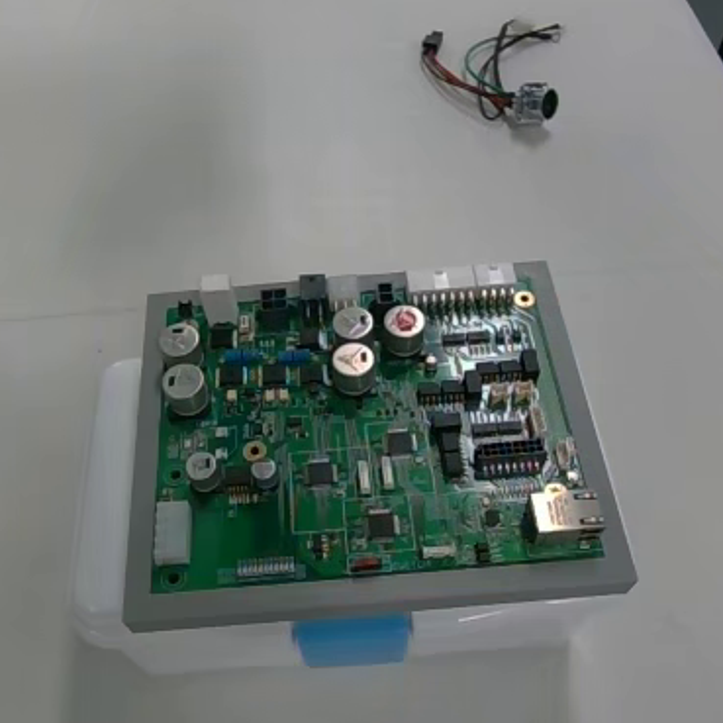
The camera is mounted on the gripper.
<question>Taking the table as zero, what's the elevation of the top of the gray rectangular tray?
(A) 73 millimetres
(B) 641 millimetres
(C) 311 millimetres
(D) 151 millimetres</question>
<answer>D</answer>
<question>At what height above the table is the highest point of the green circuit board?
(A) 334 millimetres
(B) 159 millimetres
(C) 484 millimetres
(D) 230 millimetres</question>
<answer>B</answer>
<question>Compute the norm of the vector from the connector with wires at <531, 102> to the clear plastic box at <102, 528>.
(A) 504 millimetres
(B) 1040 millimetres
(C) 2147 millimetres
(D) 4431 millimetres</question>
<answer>A</answer>
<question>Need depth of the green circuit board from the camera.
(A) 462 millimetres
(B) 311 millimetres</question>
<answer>B</answer>
